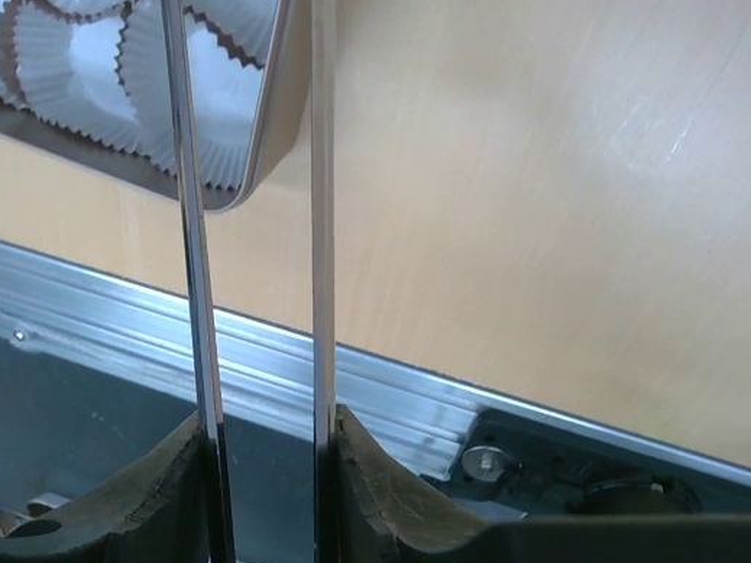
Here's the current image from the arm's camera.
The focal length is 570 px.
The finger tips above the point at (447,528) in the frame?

Yes.

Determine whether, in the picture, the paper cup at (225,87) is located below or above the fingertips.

In the picture, the paper cup at (225,87) is above the fingertips.

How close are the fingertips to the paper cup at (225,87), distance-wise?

It's 16.1 cm.

